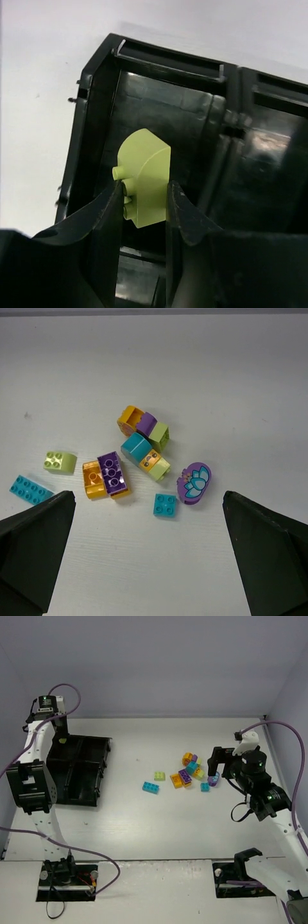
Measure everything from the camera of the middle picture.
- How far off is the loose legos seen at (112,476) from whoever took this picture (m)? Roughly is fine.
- Roughly 0.38 meters.
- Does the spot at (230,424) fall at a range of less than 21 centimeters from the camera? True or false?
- False
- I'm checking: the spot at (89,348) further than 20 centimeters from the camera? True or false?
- True
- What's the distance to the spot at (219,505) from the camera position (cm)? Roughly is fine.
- Maybe 39 centimeters.
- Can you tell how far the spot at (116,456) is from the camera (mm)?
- Approximately 392 millimeters.
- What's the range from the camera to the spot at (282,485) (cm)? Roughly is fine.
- 39 centimeters.
